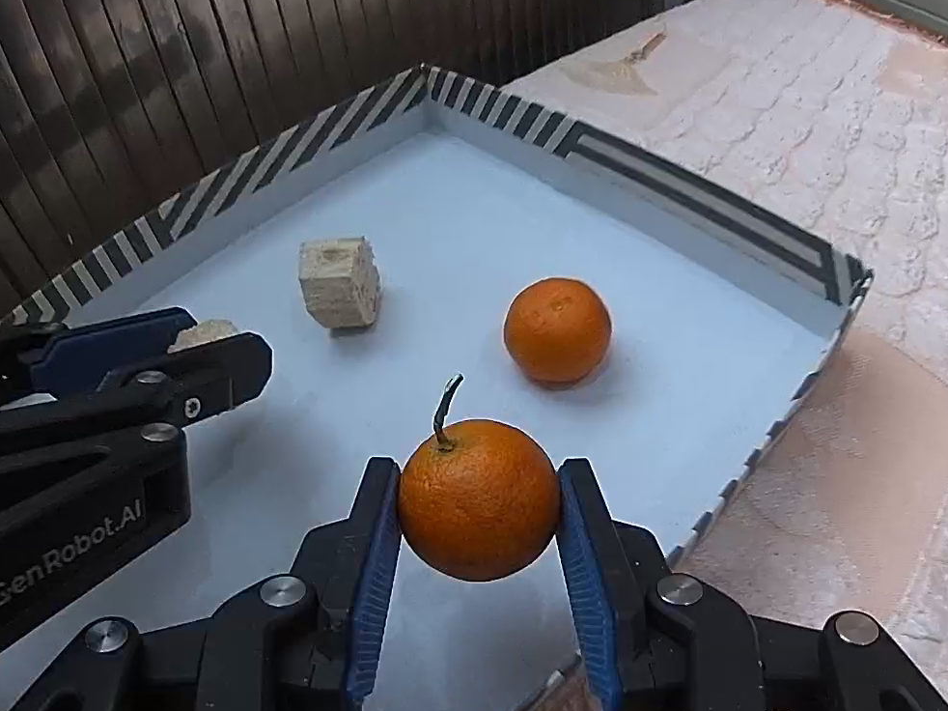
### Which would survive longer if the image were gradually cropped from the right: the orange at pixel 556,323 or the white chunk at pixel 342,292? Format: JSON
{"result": "the white chunk"}

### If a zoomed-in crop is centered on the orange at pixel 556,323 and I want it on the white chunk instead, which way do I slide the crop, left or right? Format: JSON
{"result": "left"}

